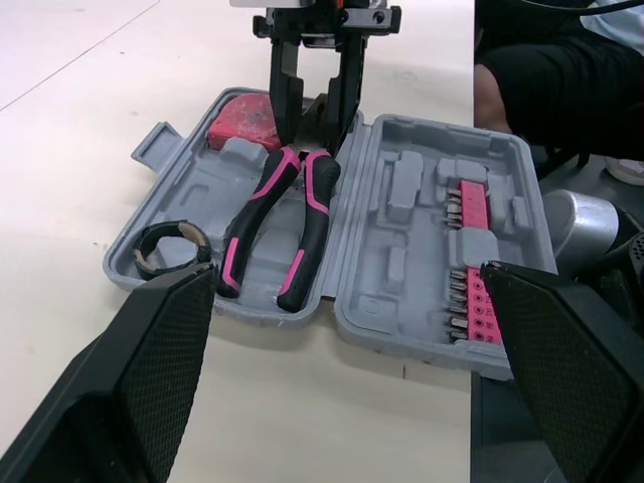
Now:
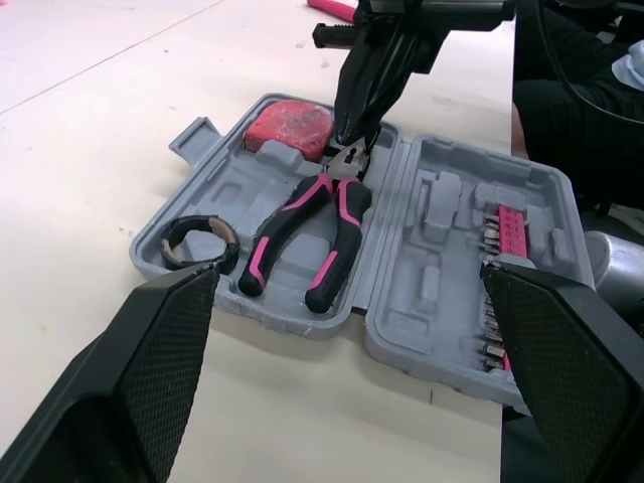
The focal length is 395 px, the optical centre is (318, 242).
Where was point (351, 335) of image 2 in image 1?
[323, 321]
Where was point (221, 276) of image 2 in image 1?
hidden
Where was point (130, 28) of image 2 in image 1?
[81, 31]
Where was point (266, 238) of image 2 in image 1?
[236, 238]
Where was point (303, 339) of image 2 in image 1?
[279, 331]
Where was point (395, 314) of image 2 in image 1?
[365, 297]
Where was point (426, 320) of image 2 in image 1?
[394, 300]
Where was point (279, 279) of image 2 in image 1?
[252, 275]
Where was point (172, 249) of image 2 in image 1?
[145, 258]
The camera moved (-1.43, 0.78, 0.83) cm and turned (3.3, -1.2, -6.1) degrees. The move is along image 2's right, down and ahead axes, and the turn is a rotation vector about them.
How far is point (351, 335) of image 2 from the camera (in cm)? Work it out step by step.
Same point in image 1: (323, 321)
Lens distortion: small
With the camera's turn undone = (323, 321) rotated by (-3.3, 1.2, 6.1) degrees = (322, 345)
Disparity in x = 322 - 351 = -29 px
Pixels from centre = 322 - 318 = 4 px
Depth = (focal length · move right - pixels from centre · move ahead) / disparity = (395 · (-1.43) - 4 · 0.83) / (-29) = (-564.85 - 3.32) / (-29) = -568.17 / (-29) = 19.6 cm
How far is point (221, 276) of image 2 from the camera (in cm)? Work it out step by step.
Same point in image 1: hidden, so can't triangulate
Estimated depth ≈ 20.3 cm
